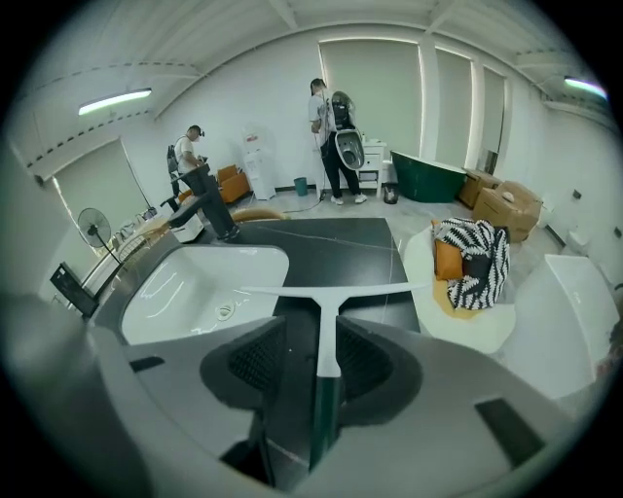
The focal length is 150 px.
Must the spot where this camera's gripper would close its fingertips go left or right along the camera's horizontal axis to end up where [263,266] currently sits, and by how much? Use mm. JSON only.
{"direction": "left", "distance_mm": 90}

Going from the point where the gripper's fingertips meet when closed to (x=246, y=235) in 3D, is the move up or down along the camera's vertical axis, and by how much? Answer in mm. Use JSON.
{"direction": "up", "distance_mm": 76}

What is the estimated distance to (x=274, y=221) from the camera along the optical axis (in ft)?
1.190

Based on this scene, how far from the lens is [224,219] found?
0.332 meters

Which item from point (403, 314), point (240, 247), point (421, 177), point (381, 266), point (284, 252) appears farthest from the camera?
point (421, 177)

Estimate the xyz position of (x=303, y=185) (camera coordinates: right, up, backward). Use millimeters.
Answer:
(-107, 1020, -2383)

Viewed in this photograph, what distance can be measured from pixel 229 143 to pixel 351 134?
232.2 cm

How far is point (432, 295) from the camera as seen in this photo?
24.47 inches

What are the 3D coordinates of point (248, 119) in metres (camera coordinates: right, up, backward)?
(-1.043, 2.170, -1.951)

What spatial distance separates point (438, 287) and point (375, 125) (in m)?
2.410

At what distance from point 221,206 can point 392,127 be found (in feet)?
8.943

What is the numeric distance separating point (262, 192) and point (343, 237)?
260.3 centimetres

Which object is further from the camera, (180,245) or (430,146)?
(430,146)

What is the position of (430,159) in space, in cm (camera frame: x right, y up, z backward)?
(197.3, 140.9, -178.0)

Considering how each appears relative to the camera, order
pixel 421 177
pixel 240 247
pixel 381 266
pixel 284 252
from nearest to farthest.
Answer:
1. pixel 381 266
2. pixel 284 252
3. pixel 240 247
4. pixel 421 177

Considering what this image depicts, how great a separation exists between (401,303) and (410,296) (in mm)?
19

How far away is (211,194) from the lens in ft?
0.942

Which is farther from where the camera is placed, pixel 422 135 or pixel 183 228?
pixel 422 135

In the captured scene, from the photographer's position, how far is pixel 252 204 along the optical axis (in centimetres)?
254.6

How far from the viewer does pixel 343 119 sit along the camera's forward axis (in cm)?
124.4

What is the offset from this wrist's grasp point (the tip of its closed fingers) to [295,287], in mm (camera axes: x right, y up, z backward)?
(-12, -4, -89)

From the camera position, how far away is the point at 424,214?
1546 mm

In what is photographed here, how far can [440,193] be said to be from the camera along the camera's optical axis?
1.616 metres

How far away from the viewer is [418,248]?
30.29 inches

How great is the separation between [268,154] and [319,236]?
268.0 cm

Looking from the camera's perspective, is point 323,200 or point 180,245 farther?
point 323,200

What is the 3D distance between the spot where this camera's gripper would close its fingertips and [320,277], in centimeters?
11.4
